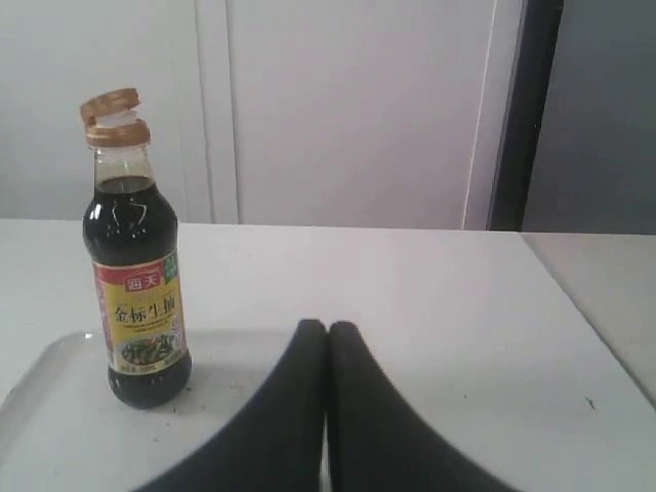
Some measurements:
What is the lateral distance, with direction, from the gripper tips to the tray at (69, 436)? Round it. Use a full sentence.
The left/right displacement of the tray at (69, 436) relative to the tool tip is 0.19 m left.
sideways offset the bottle at (130, 220) vs gripper
Round it. Use a full sentence.
The arm's lateral step to align the jaws with the bottle at (130, 220) is 0.13 m left.
How far is the cap at (113, 125) from the end of the gripper fingers? Round it. Use a full sentence.
The cap at (113, 125) is located 0.28 m from the end effector's fingertips.
At what distance from the camera does the tray at (69, 436) appear? Round it. Use a full sentence.
The distance between the lens and the tray at (69, 436) is 0.39 m.
How much more must the gripper move forward for its fingers to be level with the bottle at (130, 220)? Round it. Use a full sentence.
The axial distance from the jaws to the bottle at (130, 220) is 0.24 m.
Should the gripper go up or down in the onboard camera view so it's aimed squarely at the tray at (69, 436)? Use a full sentence.
The gripper, to aim squarely at the tray at (69, 436), must move in the image down.
